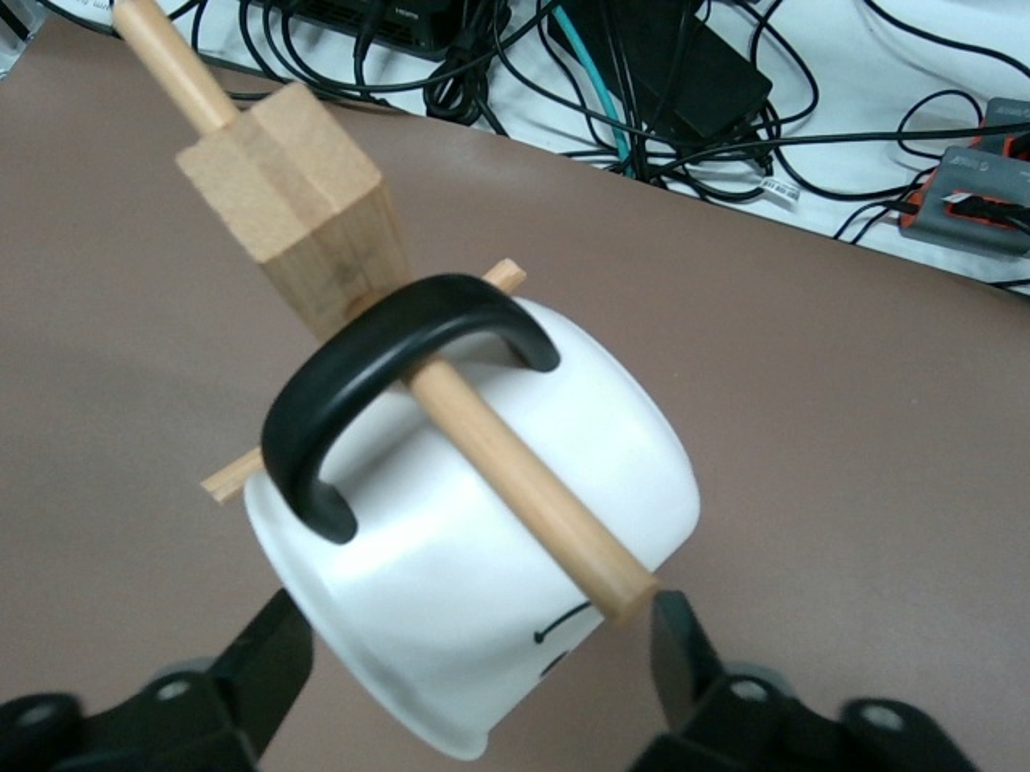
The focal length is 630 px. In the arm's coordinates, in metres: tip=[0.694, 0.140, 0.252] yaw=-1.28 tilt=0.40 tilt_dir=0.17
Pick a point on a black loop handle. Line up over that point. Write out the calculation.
Black loop handle: at (374, 354)
Going straight down, the gripper lands at: (480, 628)
Offset right in the picture ≈ -0.018 m
Offset up in the picture ≈ 0.050 m
Picture right, in the arm's axes = (cos(yaw), sin(yaw)) = (cos(-1.28), sin(-1.28)) = (0.287, -0.958)
Picture up, in the arm's axes = (-sin(yaw), cos(yaw)) = (0.958, 0.287)
Move = offset right * picture right + offset up * picture up = -0.018 * (0.287, -0.958) + 0.050 * (0.958, 0.287) = (0.043, 0.032) m
Target = tip + move = (0.694, 0.140) + (0.043, 0.032) = (0.737, 0.172) m
Distance to move = sqrt(0.043^2 + 0.032^2) = 0.054 m
Lined up before moving (within 0.02 m)? 0.054 >= 0.02, so no
